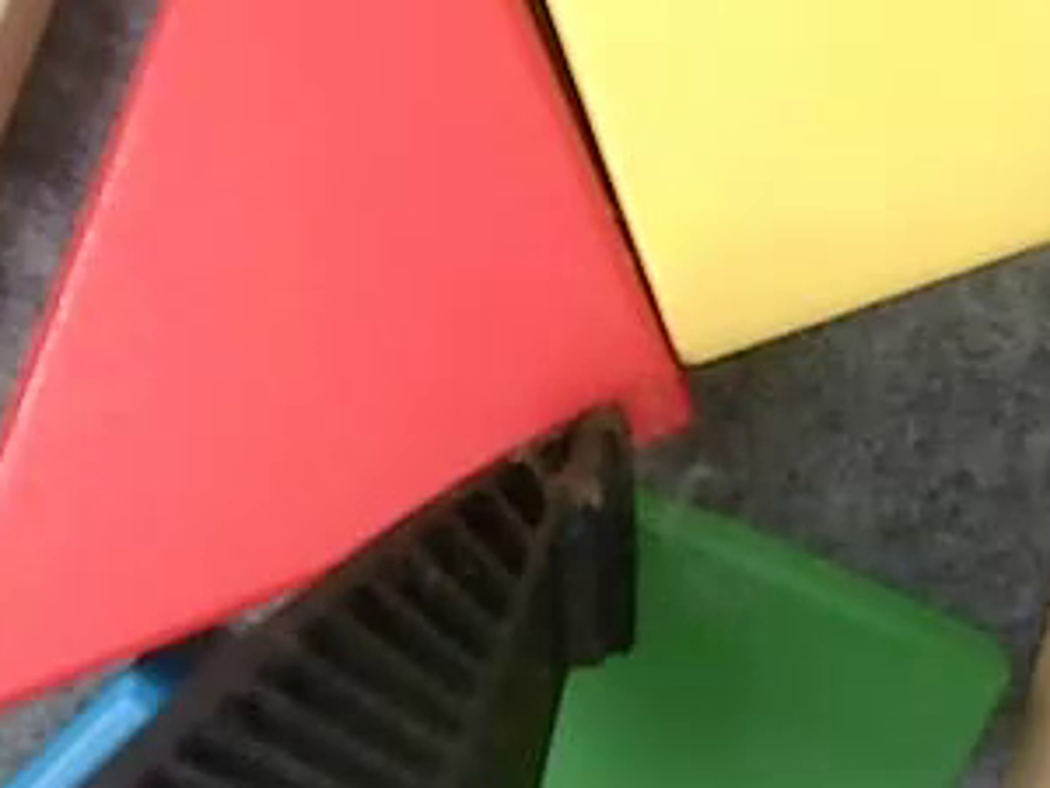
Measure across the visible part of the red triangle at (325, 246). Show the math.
Physical size ≈ 4.7 cm
Edges: (102, 162), (685, 383)
Size in the image = √((685 - 102)² + (383 - 162)²) = 623 px
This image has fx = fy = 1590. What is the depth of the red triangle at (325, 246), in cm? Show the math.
Distance = focal length × physical size / size in the image = 1590 × 4.7 / 623 = 12.0 cm
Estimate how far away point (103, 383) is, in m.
0.122
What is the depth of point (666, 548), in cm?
12.5
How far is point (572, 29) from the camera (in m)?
0.123
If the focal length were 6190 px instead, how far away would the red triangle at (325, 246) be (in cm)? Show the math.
Distance = focal length × physical size / size in the image = 6190 × 4.7 / 623 = 46.7 cm
